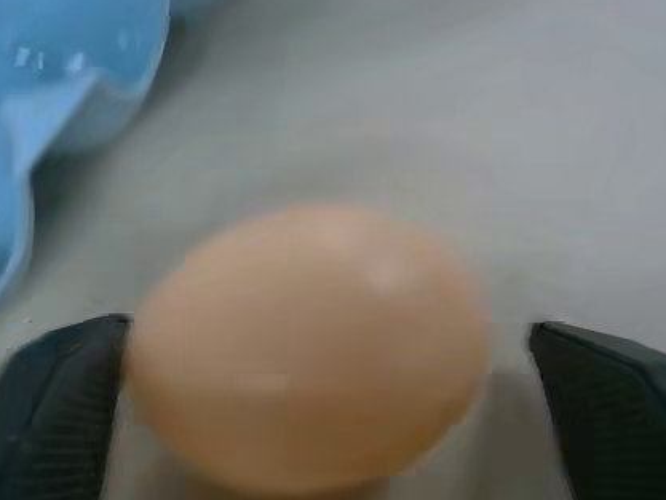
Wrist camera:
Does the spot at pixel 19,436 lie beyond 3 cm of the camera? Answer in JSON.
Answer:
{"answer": true}
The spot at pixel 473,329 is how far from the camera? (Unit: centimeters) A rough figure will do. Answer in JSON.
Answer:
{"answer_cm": 9}
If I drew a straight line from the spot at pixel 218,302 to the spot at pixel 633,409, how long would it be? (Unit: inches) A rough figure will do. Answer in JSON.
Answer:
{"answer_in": 2}
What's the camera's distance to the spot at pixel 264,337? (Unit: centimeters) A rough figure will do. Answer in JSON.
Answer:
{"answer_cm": 8}
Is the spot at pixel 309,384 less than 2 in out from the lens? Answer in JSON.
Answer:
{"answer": false}
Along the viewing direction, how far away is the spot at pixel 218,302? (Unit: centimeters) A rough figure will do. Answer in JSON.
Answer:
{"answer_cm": 9}
